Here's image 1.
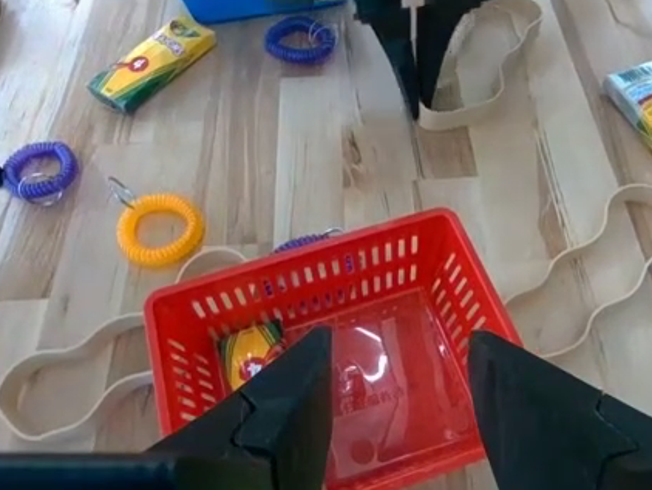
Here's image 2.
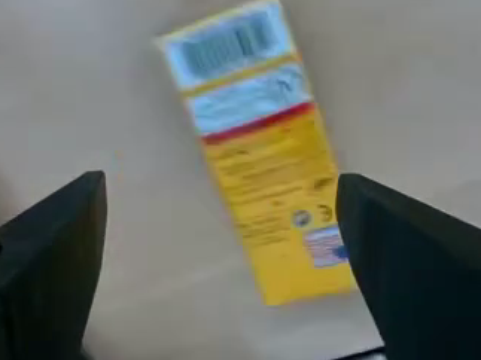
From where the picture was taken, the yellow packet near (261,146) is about 0.139 metres away.
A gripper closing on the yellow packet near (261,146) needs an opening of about 0.035 metres.
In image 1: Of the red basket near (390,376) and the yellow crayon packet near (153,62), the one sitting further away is the yellow crayon packet.
